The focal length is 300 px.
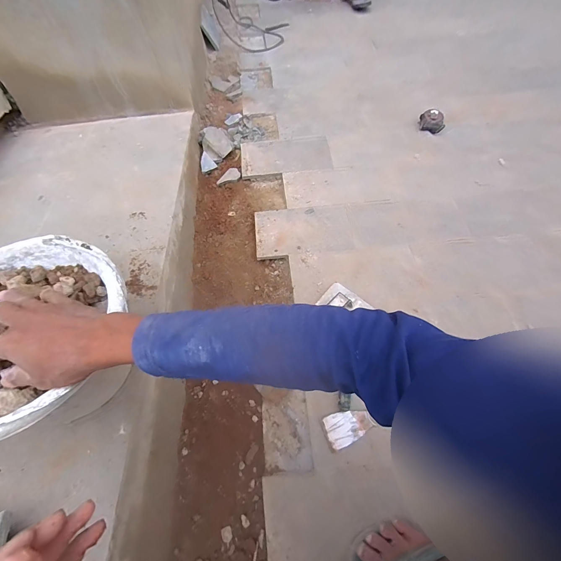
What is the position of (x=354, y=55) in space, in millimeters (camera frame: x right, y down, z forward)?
(303, -925, 1226)

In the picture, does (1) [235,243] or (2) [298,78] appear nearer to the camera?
(1) [235,243]

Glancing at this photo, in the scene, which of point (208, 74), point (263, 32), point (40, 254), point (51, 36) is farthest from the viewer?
point (263, 32)

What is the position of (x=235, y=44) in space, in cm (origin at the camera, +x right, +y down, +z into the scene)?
(-19.3, -102.2, 128.7)

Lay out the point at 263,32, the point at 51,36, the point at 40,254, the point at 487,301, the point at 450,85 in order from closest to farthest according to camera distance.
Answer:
the point at 40,254, the point at 487,301, the point at 51,36, the point at 450,85, the point at 263,32

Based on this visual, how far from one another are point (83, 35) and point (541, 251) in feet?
4.283

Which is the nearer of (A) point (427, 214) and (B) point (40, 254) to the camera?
(B) point (40, 254)

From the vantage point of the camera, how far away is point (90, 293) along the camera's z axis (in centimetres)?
38.7

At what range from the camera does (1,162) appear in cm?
84.7

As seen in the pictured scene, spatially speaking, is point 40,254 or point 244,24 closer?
point 40,254

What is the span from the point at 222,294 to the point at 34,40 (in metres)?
0.836

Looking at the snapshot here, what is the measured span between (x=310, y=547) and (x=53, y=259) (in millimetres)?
592

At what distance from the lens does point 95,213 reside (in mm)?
698

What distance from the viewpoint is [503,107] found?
98.7 centimetres

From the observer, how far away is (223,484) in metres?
0.542

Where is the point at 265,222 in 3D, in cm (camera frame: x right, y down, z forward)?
(-4.1, -15.7, 80.4)

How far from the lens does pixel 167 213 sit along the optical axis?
678 mm

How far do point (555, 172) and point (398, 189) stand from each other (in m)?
0.567

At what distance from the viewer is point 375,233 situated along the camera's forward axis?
776 mm

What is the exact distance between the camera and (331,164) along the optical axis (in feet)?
2.982

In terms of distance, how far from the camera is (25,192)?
2.503ft

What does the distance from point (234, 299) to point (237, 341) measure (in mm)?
486

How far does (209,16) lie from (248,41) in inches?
7.01
